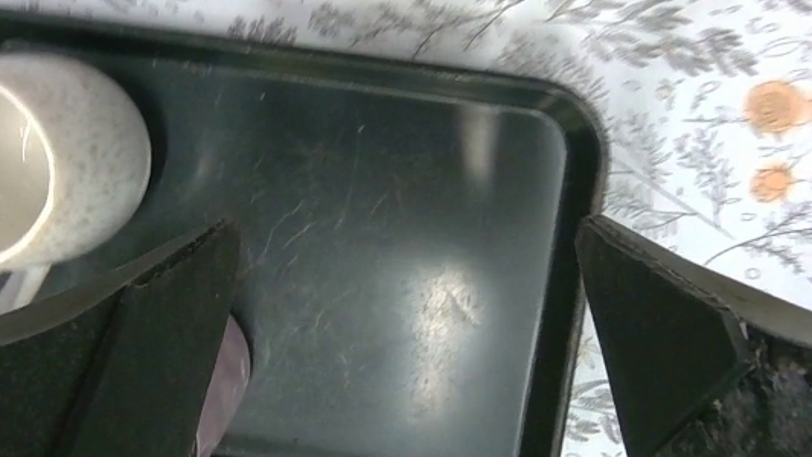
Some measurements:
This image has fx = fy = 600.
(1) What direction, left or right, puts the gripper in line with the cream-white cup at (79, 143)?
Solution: Horizontally, the cream-white cup at (79, 143) is offset from the gripper to the left.
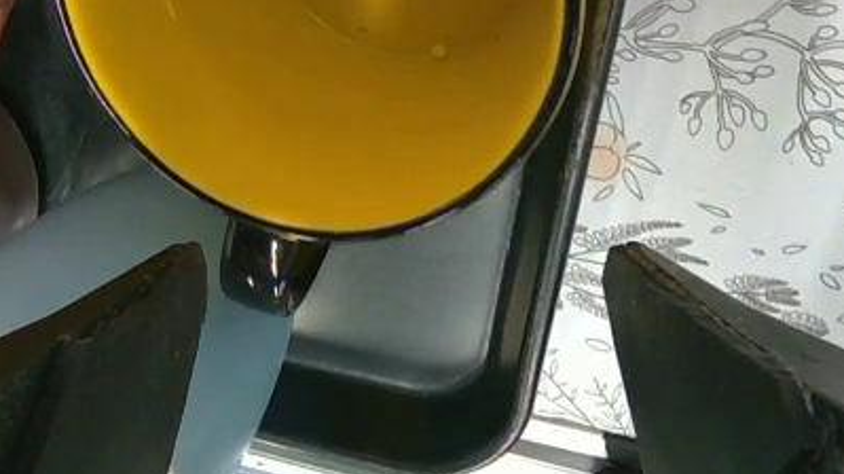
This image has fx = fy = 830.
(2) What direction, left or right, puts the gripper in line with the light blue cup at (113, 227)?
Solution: Horizontally, the light blue cup at (113, 227) is offset from the gripper to the left.
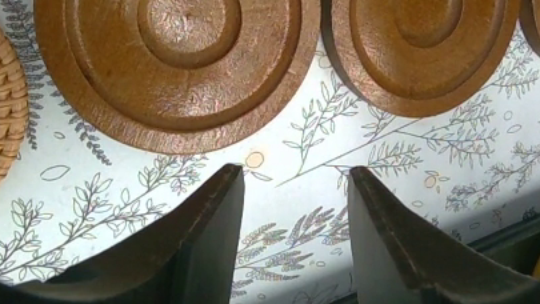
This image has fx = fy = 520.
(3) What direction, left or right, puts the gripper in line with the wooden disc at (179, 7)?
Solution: Horizontally, the wooden disc at (179, 7) is offset from the gripper to the left.
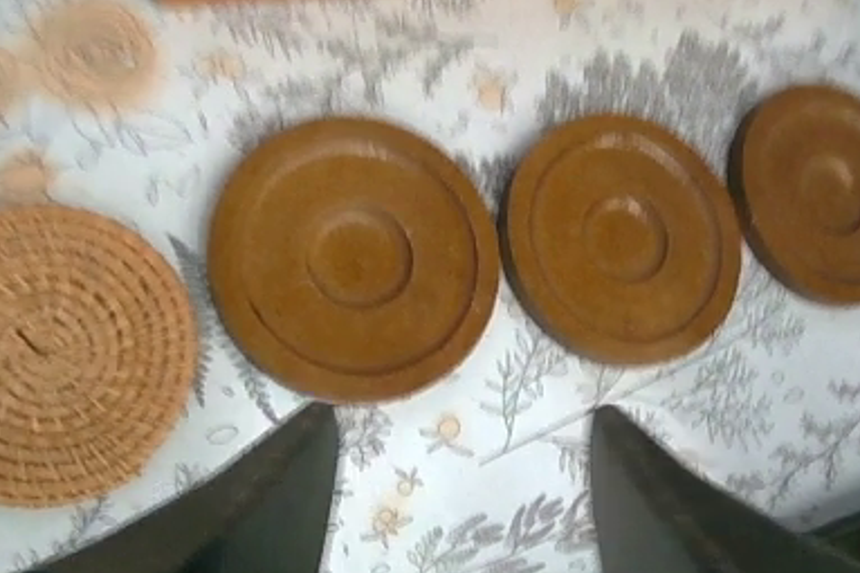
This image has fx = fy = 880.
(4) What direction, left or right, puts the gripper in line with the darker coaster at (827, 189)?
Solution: Horizontally, the darker coaster at (827, 189) is offset from the gripper to the right.
